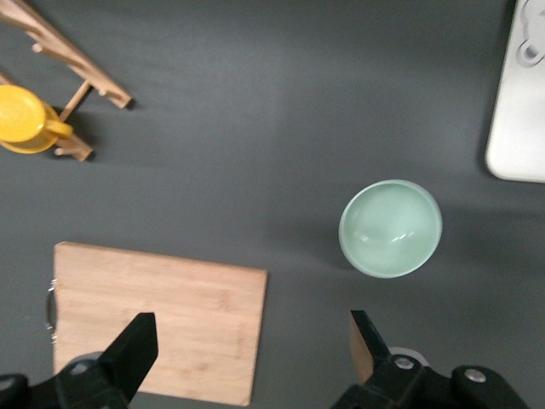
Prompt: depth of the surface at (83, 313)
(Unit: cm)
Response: 52.7 centimetres

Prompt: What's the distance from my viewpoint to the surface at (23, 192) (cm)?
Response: 50.5 centimetres

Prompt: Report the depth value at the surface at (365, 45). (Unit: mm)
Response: 451 millimetres

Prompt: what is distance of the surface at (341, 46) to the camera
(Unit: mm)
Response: 452 millimetres

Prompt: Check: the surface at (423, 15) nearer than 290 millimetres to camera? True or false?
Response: false

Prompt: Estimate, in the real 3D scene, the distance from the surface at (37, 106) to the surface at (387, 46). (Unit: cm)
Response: 45.4 centimetres

